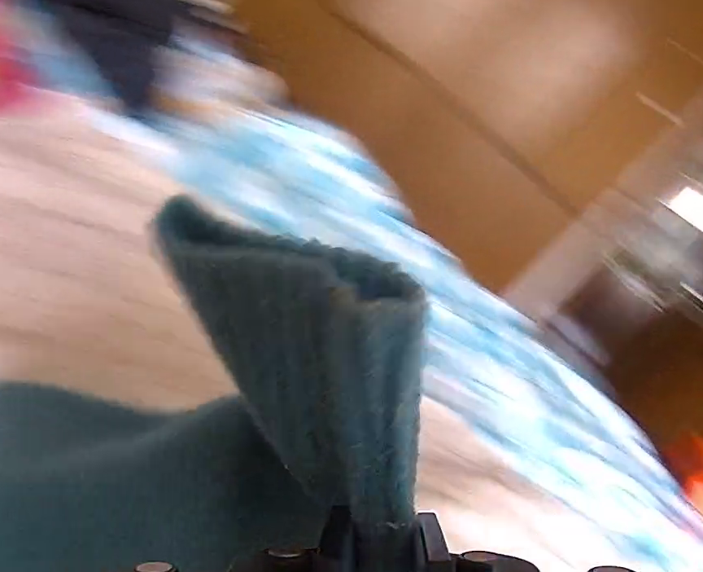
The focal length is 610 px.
Distance from camera: which is greater, the spot at pixel [414, 187] or the spot at pixel [67, 354]?
Answer: The spot at pixel [414, 187]
I'm trying to tell which is farther from the camera, the spot at pixel [519, 233] or the spot at pixel [96, 556].
Answer: The spot at pixel [519, 233]
I need to know which of the spot at pixel [448, 393] and the spot at pixel [257, 83] is farther from the camera.
Answer: The spot at pixel [257, 83]
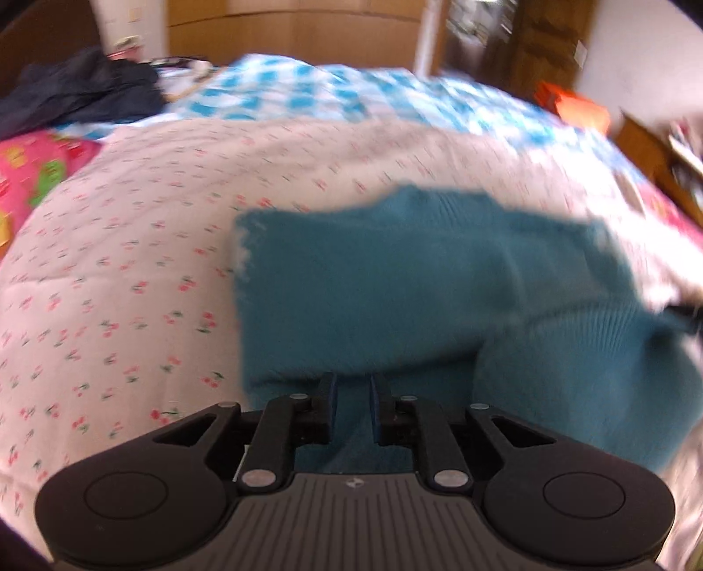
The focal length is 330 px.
Distance from camera: which is greater, the spot at pixel [491, 128] or the spot at pixel [121, 326]?
Answer: The spot at pixel [491, 128]
I'm trying to tell which is farther from the camera, the spot at pixel [433, 105] or the spot at pixel [255, 312].
Answer: The spot at pixel [433, 105]
I need to know which of the spot at pixel [592, 132] and the spot at pixel [181, 88] is farther from the camera.
Answer: The spot at pixel [592, 132]
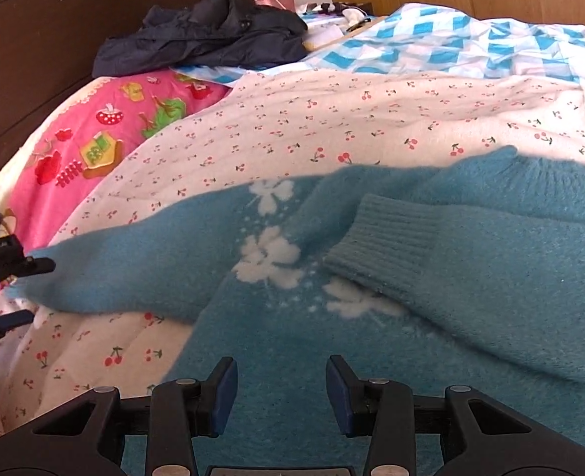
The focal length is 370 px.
Distance from camera: which is greater, the spot at pixel [345, 50] or the spot at pixel [188, 323]?
Answer: The spot at pixel [345, 50]
I'm trying to tell which is farther from the camera, the spot at pixel [10, 275] or the spot at pixel [166, 25].
Answer: The spot at pixel [166, 25]
I need to know which of the spot at pixel [579, 302] and the spot at pixel [360, 58] is farther from the camera.
Answer: The spot at pixel [360, 58]
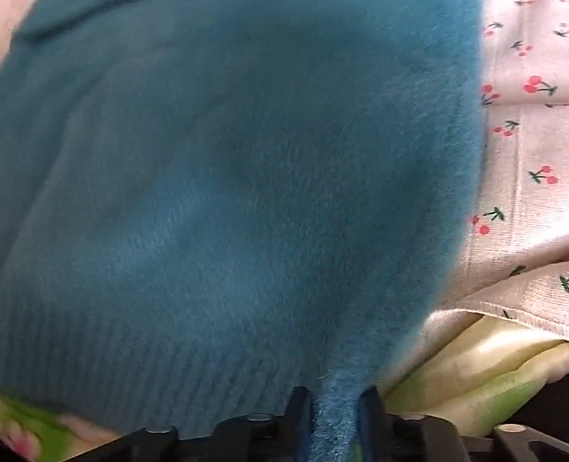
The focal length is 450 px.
Distance from camera: which is greater, the spot at pixel [343, 388] or the spot at pixel [284, 21]?
Answer: The spot at pixel [284, 21]
I'm trying to tell which is farther from the camera, the spot at pixel [337, 320] or the spot at pixel [295, 207].
Answer: The spot at pixel [295, 207]
I need to know which of the spot at pixel [78, 93] and the spot at pixel [359, 16] is farther from the camera.
Answer: The spot at pixel [78, 93]
